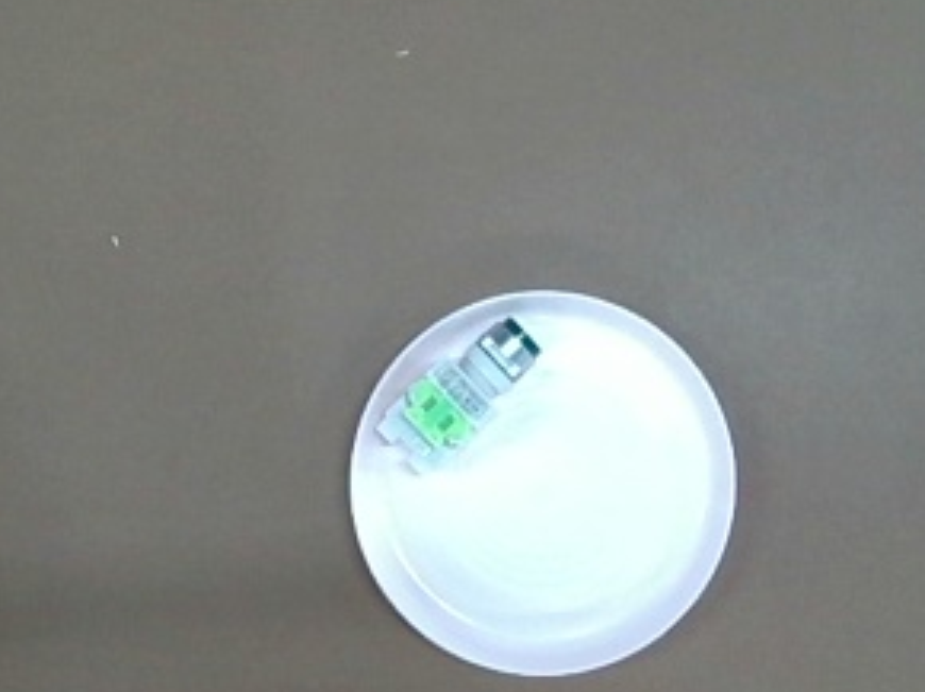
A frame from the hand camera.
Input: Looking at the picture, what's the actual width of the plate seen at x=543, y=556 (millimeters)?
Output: 185 mm
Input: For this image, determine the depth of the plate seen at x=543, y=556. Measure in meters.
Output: 0.609 m
